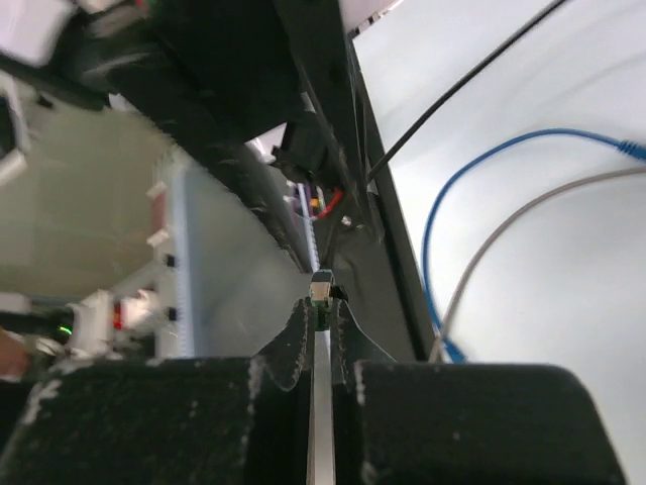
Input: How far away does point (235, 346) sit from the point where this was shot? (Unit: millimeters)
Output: about 703 millimeters
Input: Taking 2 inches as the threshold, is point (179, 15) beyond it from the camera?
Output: yes
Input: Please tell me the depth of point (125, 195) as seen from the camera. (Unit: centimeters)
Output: about 185.7 centimeters
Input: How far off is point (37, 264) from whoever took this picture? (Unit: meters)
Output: about 1.851 meters
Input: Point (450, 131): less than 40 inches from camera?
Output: yes
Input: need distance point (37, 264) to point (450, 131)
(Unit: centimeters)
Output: about 204.8 centimeters
